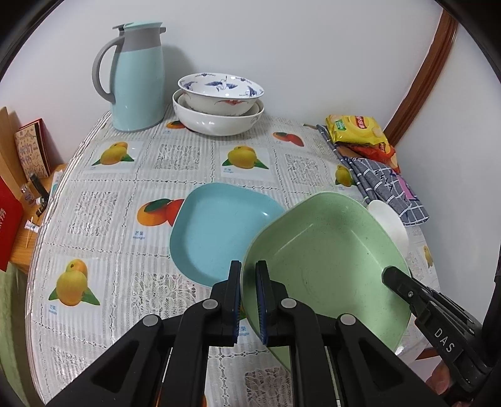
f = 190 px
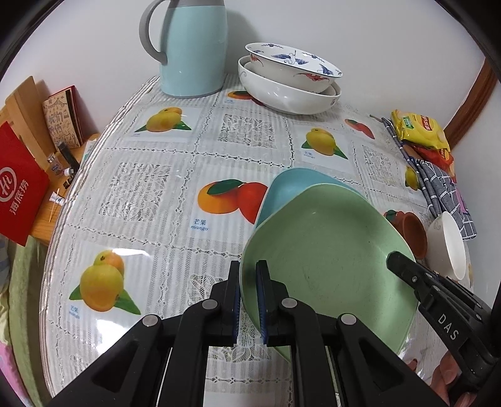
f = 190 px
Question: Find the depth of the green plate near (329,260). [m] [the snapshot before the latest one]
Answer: ~0.140 metres.

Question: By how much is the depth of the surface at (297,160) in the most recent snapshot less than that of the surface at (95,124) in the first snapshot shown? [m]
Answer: 0.072 metres.

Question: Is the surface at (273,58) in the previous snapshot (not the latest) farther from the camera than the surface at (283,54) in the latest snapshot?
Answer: Yep.

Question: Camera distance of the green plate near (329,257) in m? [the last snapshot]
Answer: ~0.148 metres.

